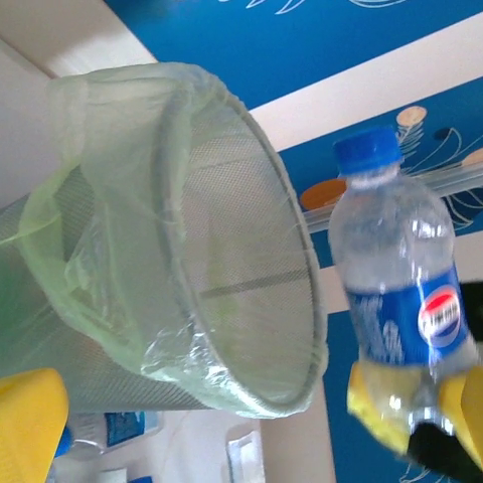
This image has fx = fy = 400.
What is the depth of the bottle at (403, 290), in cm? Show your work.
Real size ≈ 14.3 cm
Edge pixels: (367, 130), (434, 423)
Size in the image = √((434 − 367)² + (423 − 130)²) = 301 px
Depth = focal length × real size ÷ size in the image = 400 × 14.3 ÷ 301 = 19.0 cm
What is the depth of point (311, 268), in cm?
43.3
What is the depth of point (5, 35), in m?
0.496
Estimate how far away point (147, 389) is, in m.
0.268
